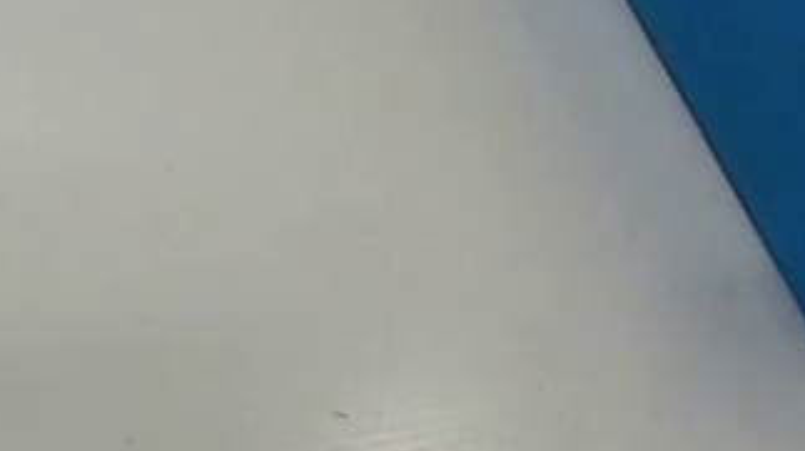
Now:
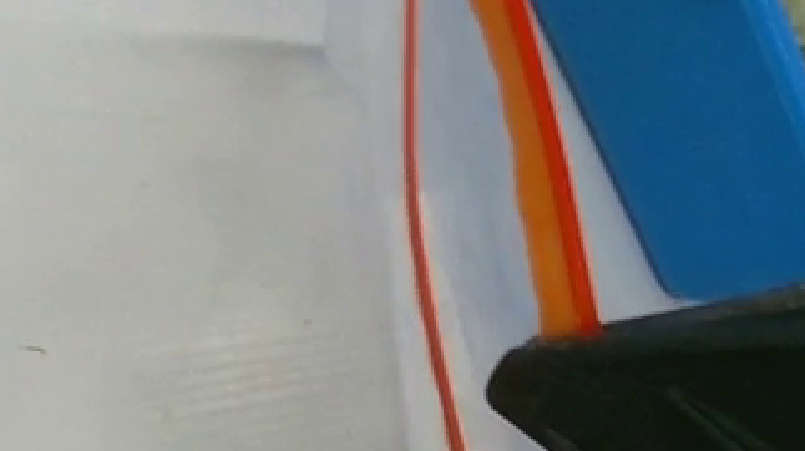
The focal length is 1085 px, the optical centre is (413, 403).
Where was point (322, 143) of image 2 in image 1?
[537, 245]
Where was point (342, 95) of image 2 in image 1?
[550, 206]
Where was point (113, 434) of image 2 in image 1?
out of view
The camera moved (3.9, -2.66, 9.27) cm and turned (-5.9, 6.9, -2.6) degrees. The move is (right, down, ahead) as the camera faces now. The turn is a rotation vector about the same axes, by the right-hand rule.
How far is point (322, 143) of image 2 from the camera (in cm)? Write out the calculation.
In image 1: (537, 245)
Lens distortion: small
Corrected for the turn = (537, 245) rotated by (5.9, -6.9, 2.6) degrees = (417, 133)
Parallax in x = 417 - 322 = 95 px
Pixels from centre = 417 - 413 = 4 px
Depth = (focal length × move right - pixels from centre × move ahead) / parallax = (1085 × 3.9 - 4 × 9.27) / 95 = (4231.5 - 37.08) / 95 = 4194.42 / 95 = 44.2 cm
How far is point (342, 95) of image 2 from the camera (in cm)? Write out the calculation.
In image 1: (550, 206)
Lens distortion: small
Corrected for the turn = (550, 206) rotated by (5.9, -6.9, 2.6) degrees = (432, 94)
Parallax in x = 432 - 342 = 90 px
Pixels from centre = 432 - 413 = 19 px
Depth = (focal length × move right - pixels from centre × move ahead) / parallax = (1085 × 3.9 - 19 × 9.27) / 90 = (4231.5 - 176.13) / 90 = 4055.37 / 90 = 45.1 cm
